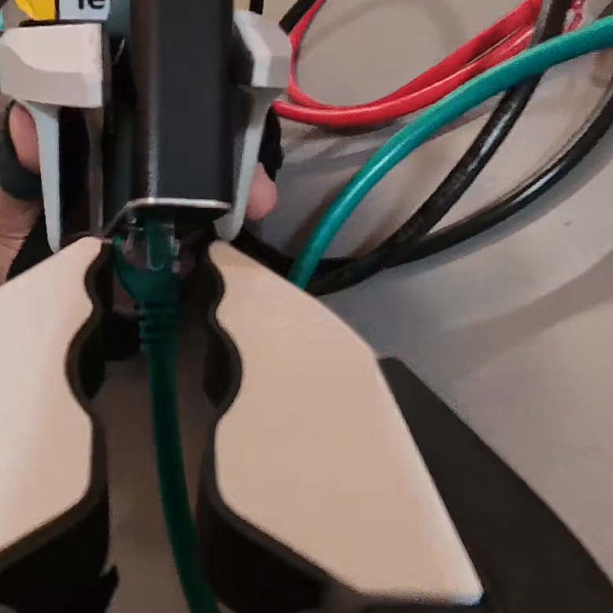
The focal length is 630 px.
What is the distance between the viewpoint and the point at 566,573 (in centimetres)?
7.7

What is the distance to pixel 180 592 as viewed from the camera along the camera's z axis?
17.7cm

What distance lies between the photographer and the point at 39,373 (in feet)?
0.278

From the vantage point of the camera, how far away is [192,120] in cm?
11.9

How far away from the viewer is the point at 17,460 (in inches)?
2.83

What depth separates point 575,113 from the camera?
20.3 centimetres

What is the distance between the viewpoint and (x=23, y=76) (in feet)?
0.425

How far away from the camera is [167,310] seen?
134 millimetres
